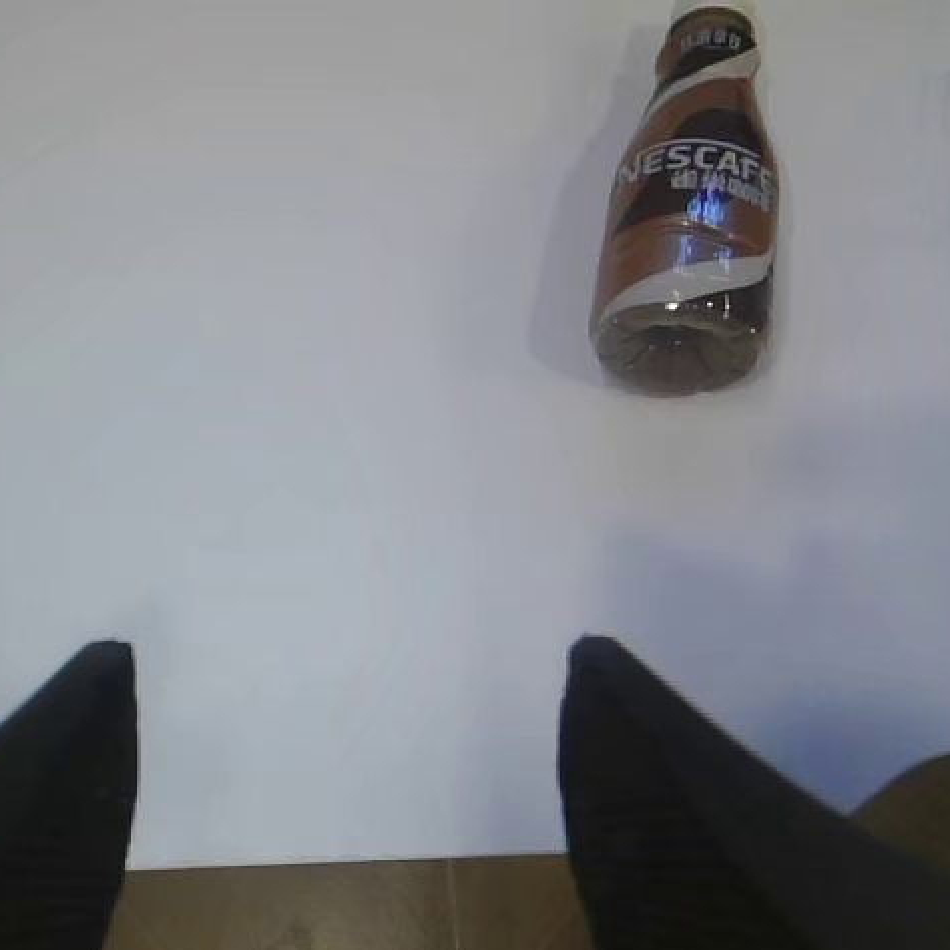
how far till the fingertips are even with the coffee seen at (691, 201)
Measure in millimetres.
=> Still 237 millimetres.
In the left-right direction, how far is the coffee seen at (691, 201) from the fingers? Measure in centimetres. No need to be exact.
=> Just about 12 centimetres to the right.
